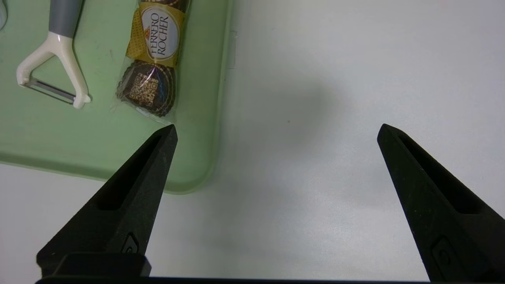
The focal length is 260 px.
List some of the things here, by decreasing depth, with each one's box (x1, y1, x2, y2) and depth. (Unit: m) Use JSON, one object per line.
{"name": "green tray", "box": [0, 0, 232, 194], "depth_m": 0.247}
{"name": "white plastic object", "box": [17, 32, 91, 109], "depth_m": 0.220}
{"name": "white and gray peeler", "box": [17, 0, 91, 109], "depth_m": 0.216}
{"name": "Ferrero Rocher chocolate pack", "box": [116, 0, 190, 122], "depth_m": 0.191}

